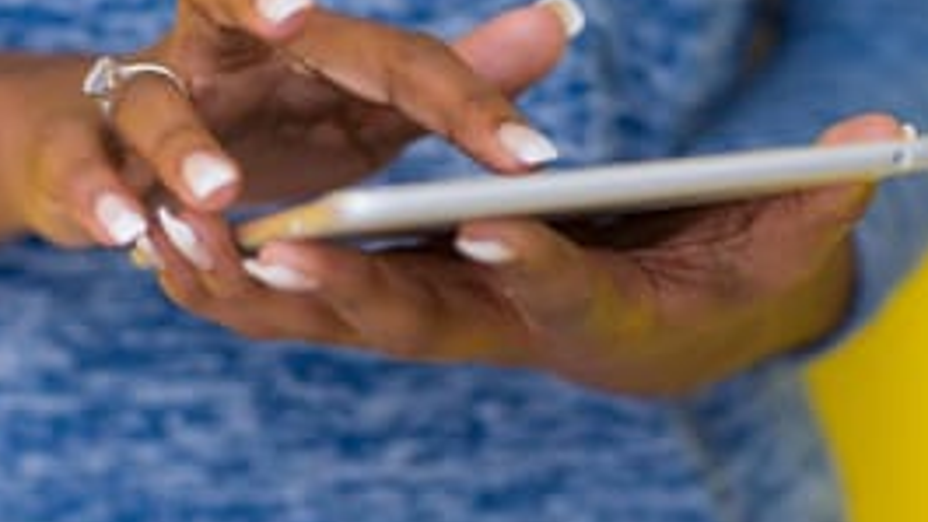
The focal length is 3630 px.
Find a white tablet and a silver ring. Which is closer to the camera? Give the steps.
White tablet: pixel (593, 187), depth: about 86.8 cm
Silver ring: pixel (117, 78), depth: about 96.0 cm
Depths: 86.8 < 96.0
Answer: white tablet
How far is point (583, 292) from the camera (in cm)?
94.1
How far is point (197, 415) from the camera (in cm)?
112.3
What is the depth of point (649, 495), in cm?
116.4
